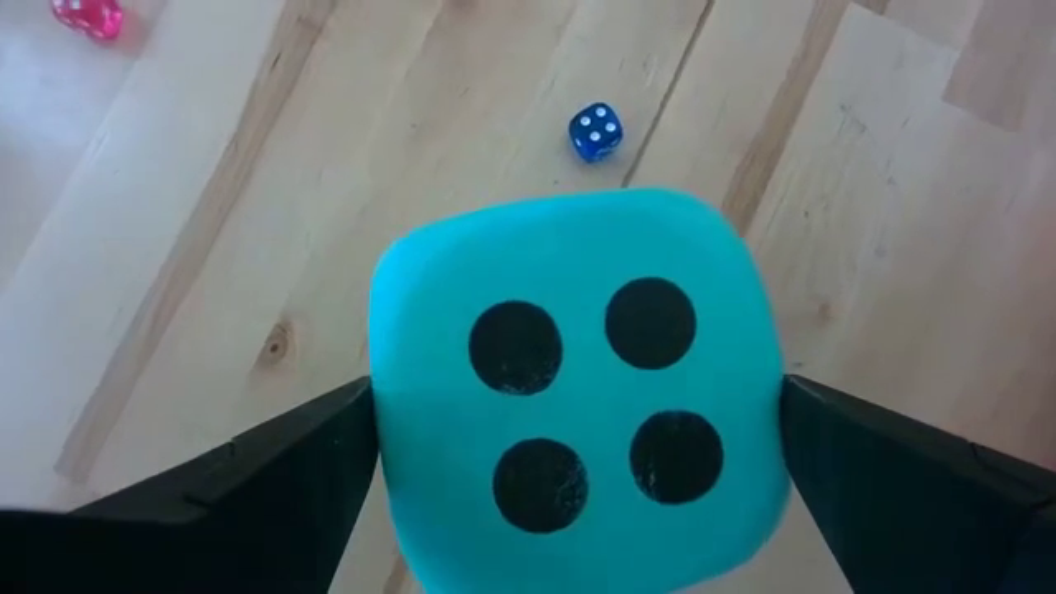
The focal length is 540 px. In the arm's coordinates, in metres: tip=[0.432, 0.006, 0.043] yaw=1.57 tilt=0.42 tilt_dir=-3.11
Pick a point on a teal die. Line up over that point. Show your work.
Teal die: at (578, 353)
Spot straight below the gripper: (581, 394)
Gap right in the picture ≈ -0.001 m
Gap up in the picture ≈ 0.009 m
Picture right, in the arm's axes = (cos(yaw), sin(yaw)) = (cos(1.57), sin(1.57)) = (0.001, 1.000)
Picture up, in the arm's axes = (-sin(yaw), cos(yaw)) = (-1.000, 0.001)
Move = gap right * picture right + gap up * picture up = -0.001 * (0.001, 1.000) + 0.009 * (-1.000, 0.001) = (-0.009, -0.001) m
New position = tip + move = (0.432, 0.006) + (-0.009, -0.001) = (0.423, 0.005) m
Distance to move = sqrt((-0.009)^2 + (-0.001)^2) = 0.009 m
Already lined up (within 0.02 m)? 0.009 < 0.02, so yes
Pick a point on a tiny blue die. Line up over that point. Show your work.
Tiny blue die: at (596, 129)
Spot straight below the gripper: (581, 394)
Gap right in the picture ≈ 0.009 m
Gap up in the picture ≈ 0.077 m
Picture right, in the arm's axes = (cos(yaw), sin(yaw)) = (cos(1.57), sin(1.57)) = (0.001, 1.000)
Picture up, in the arm's axes = (-sin(yaw), cos(yaw)) = (-1.000, 0.001)
Move = gap right * picture right + gap up * picture up = 0.009 * (0.001, 1.000) + 0.077 * (-1.000, 0.001) = (-0.077, 0.009) m
New position = tip + move = (0.432, 0.006) + (-0.077, 0.009) = (0.355, 0.015) m
Distance to move = sqrt((-0.077)^2 + 0.009^2) = 0.078 m
Already lined up (within 0.02 m)? 0.078 >= 0.02, so no
